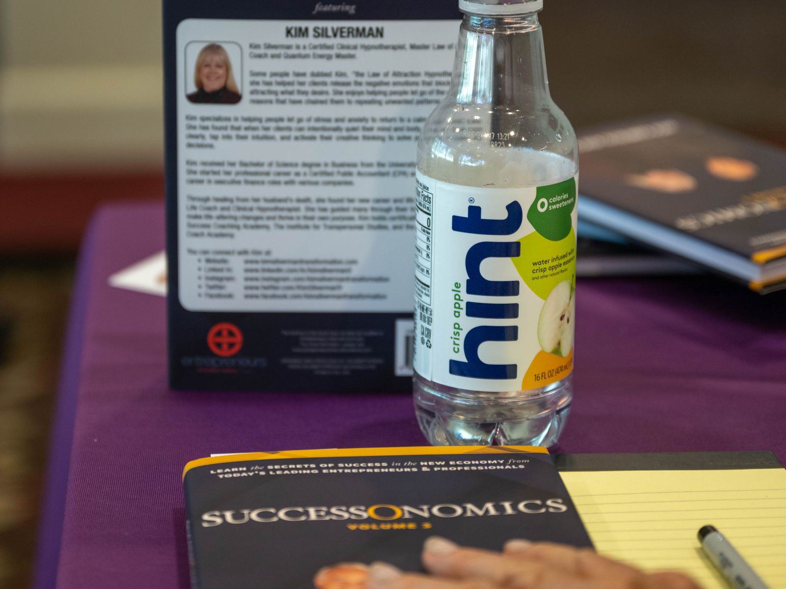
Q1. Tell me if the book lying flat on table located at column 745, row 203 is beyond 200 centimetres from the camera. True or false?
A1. false

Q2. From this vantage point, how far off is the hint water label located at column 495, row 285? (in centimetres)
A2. 66.3 centimetres

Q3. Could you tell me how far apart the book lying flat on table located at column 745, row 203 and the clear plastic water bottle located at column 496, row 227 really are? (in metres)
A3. 0.290 metres

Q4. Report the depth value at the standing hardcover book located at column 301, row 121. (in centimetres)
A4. 73.5 centimetres

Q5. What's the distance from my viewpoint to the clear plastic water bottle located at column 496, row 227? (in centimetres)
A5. 65.5 centimetres

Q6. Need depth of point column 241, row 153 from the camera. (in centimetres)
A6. 73.7 centimetres

